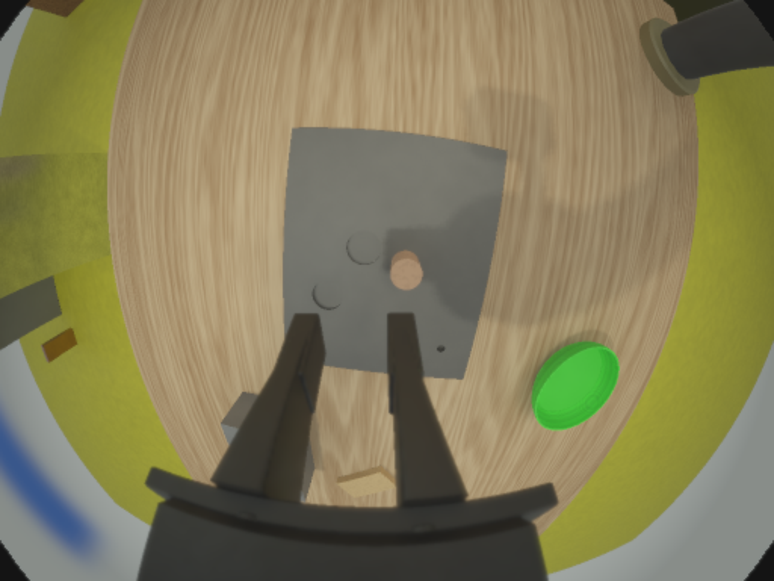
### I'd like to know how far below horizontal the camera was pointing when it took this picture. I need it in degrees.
72°.

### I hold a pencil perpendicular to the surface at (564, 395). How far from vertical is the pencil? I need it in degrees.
0°.

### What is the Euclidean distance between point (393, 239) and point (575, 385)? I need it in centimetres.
23 cm.

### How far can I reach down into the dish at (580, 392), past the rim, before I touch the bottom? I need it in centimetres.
2 cm.

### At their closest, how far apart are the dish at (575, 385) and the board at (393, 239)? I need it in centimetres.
7 cm.

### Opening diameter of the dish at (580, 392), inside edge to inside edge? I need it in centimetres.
9 cm.

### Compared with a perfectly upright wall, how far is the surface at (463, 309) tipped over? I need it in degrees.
90°.

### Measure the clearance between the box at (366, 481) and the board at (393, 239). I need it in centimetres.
14 cm.

